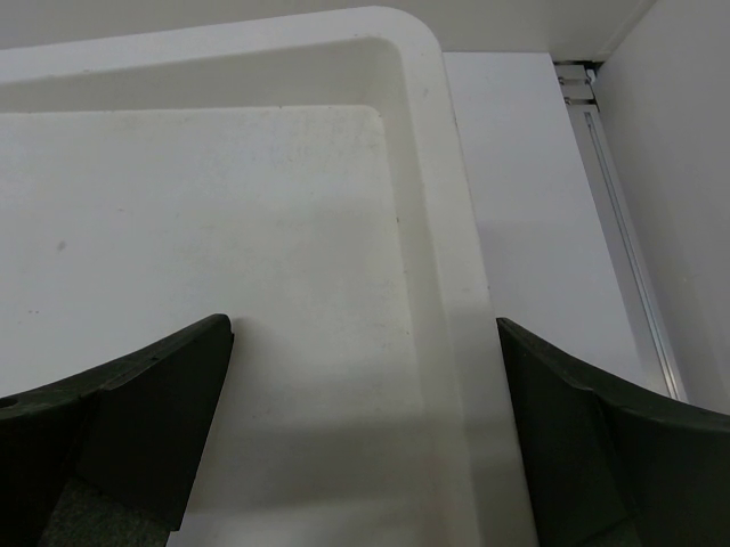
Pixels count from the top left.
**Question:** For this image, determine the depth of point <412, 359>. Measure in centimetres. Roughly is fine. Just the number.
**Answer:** 14

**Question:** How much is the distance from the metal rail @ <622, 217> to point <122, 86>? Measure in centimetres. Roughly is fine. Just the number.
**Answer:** 50

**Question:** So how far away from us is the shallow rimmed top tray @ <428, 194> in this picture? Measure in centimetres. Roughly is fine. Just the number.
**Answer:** 13

